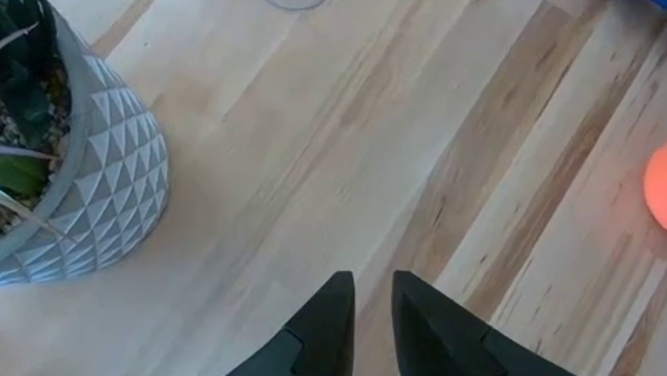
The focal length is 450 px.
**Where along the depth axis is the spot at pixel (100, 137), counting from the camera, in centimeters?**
18.2

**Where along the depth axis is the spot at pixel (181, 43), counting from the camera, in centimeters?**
31.2

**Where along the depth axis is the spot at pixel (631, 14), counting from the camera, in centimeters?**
34.2

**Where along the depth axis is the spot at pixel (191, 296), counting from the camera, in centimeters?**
28.2

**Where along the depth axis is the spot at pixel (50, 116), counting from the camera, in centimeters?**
17.2

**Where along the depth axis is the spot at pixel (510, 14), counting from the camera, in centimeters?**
33.4

